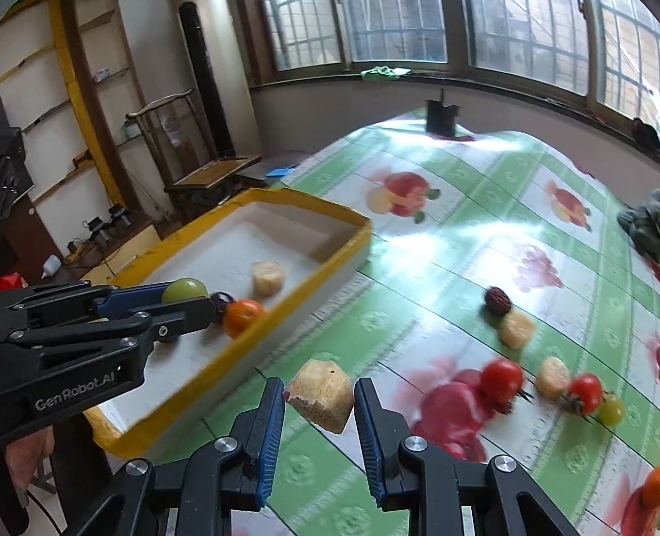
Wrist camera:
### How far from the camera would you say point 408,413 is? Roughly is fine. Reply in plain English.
Seen from the camera, point 408,413 lies at a depth of 18 centimeters.

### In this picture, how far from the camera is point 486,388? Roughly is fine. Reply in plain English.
In this image, the depth of point 486,388 is roughly 17 centimeters.

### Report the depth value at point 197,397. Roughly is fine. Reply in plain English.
Point 197,397 lies at roughly 17 centimeters from the camera.

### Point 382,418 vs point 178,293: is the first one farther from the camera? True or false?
False

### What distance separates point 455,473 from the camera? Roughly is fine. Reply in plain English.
Point 455,473 lies at roughly 6 centimeters from the camera.

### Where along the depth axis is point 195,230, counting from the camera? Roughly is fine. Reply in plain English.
The camera sees point 195,230 at a depth of 33 centimeters.

